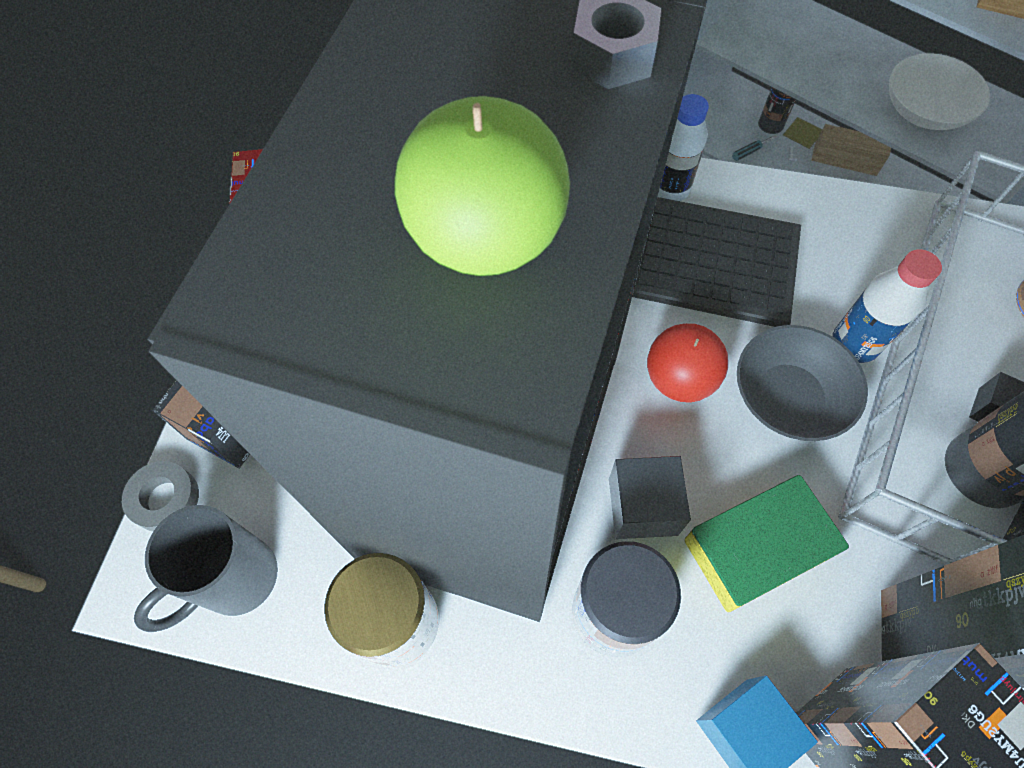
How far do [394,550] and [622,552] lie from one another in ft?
0.56

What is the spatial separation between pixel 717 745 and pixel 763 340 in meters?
0.37

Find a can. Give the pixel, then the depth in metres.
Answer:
[625,599], 0.527 metres

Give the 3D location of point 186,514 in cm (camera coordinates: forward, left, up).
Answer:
(57.4, 25.8, -10.3)

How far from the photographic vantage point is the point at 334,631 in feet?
1.71

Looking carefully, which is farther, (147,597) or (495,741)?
(495,741)

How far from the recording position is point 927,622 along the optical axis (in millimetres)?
547

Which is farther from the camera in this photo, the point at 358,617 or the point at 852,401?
the point at 852,401

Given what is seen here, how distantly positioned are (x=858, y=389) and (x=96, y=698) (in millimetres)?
1478

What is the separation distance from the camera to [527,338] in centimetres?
28.8

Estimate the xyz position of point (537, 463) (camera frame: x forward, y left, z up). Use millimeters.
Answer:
(265, -9, -29)

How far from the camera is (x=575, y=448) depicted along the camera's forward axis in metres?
0.48

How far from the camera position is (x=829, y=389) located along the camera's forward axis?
710 millimetres

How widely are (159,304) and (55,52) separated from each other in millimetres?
1027

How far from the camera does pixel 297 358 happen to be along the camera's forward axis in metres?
0.29

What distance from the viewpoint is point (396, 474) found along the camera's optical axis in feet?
1.10

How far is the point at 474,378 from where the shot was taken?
281 mm

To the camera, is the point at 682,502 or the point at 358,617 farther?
the point at 682,502
